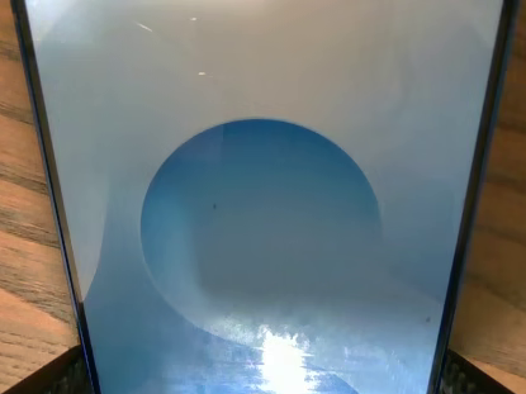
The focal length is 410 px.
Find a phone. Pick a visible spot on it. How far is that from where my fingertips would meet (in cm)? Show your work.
Where the fingertips would meet: pixel (262, 374), depth ≈ 9.5 cm
Phone: pixel (265, 127), depth ≈ 7.1 cm
Forward = object depth − fingertip depth = 7.1 − 9.5 = -2.4 cm
Right of the fingertips ≈ 0.1 cm
Down from the fingertips ≈ -5.1 cm
Distance = √(forward² + right² + down²) = √((-2.4)² + 0.1² + (-5.1)²) = 5.6 cm
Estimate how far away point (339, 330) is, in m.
0.085
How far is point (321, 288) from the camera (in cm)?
8.1
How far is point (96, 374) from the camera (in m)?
0.090
